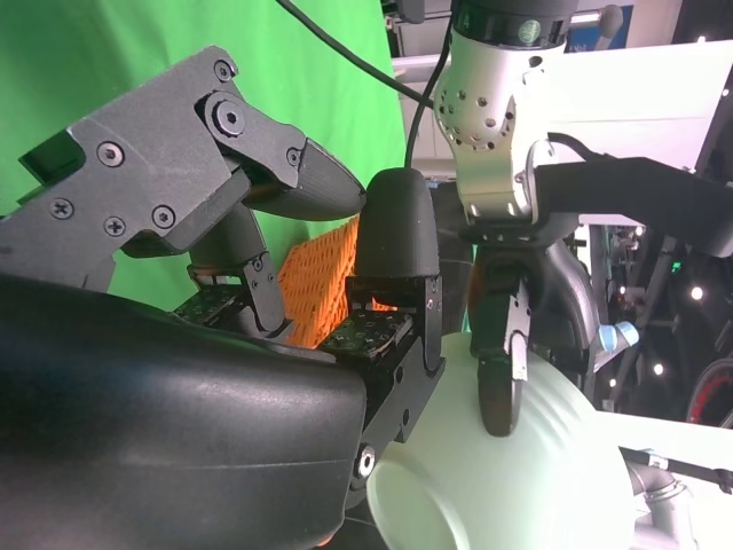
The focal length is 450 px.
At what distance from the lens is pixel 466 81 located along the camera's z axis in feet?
0.768

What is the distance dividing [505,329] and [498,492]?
8.9cm

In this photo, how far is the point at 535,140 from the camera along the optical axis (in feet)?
0.814

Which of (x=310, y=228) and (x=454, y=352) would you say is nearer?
(x=454, y=352)

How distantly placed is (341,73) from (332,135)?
8.6cm

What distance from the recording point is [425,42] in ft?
8.494

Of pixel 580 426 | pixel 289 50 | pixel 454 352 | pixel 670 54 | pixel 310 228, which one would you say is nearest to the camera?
pixel 580 426

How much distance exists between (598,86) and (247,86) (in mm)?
2516

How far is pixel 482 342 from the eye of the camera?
0.257 metres

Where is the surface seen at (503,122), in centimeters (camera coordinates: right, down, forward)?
(7.0, -8.2, 23.8)

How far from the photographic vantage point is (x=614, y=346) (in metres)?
1.291

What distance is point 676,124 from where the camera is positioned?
2376mm

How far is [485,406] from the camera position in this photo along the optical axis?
25.4 centimetres

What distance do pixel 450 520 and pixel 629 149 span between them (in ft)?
9.176

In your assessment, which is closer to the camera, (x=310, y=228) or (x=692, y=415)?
(x=310, y=228)

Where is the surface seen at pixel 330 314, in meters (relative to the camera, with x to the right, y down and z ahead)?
(-0.034, 0.033, 0.367)

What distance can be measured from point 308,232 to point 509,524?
35.5cm

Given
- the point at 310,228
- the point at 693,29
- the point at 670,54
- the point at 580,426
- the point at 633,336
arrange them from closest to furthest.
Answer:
the point at 580,426
the point at 310,228
the point at 633,336
the point at 670,54
the point at 693,29

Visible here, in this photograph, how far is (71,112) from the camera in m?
0.235

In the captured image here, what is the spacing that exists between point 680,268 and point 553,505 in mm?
5658

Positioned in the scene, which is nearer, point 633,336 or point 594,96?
point 633,336

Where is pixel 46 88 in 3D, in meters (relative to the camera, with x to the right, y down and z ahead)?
(-0.165, -0.094, 0.223)

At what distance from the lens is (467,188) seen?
0.269m
